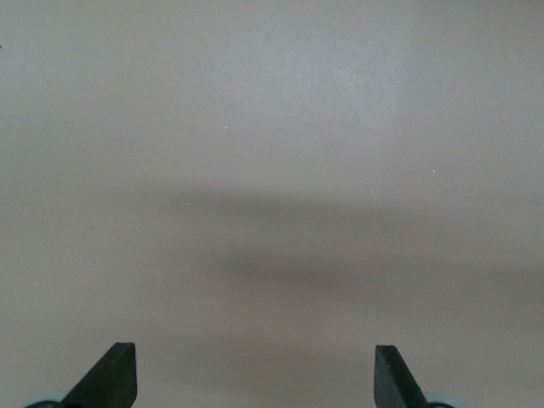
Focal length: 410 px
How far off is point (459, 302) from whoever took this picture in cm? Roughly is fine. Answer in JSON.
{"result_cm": 54}
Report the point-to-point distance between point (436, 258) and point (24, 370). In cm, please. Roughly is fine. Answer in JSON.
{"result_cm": 61}
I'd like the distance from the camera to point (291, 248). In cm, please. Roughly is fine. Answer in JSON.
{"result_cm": 54}
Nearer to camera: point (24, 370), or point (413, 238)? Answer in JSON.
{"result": "point (413, 238)"}
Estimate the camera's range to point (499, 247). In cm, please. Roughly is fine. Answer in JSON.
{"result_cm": 52}
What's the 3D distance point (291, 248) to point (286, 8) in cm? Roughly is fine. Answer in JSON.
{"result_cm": 30}
